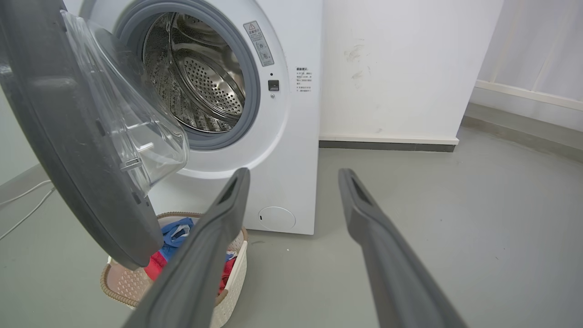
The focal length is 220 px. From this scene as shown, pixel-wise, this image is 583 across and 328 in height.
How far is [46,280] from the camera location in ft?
2.01

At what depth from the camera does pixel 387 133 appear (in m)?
1.08

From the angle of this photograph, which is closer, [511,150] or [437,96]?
[437,96]

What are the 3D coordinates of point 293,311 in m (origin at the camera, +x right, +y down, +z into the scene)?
(0.009, 0.360, 0.538)

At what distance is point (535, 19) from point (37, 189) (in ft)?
8.31

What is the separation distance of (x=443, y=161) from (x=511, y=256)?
502 millimetres

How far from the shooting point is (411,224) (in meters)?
0.74

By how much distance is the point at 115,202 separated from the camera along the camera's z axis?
0.703 feet

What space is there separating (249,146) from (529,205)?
101.7cm

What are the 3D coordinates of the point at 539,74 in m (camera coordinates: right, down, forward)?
(1.331, -0.472, 1.123)

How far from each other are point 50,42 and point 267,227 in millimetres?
612

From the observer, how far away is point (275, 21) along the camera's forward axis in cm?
38.2

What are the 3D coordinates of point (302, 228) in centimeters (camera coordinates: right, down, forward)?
(3.8, 19.6, 67.6)

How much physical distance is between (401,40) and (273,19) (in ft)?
2.33

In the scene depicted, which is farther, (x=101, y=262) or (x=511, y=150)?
(x=511, y=150)

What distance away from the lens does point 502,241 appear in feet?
2.18

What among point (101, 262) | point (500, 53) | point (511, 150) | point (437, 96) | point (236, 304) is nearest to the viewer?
point (236, 304)

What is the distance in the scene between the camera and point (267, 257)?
0.67 meters

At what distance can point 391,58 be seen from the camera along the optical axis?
0.91 m

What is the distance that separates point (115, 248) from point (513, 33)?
1828 mm

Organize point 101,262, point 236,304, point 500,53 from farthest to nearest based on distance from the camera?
point 500,53, point 101,262, point 236,304

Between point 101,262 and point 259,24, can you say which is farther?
point 101,262

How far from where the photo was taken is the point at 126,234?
23.3cm
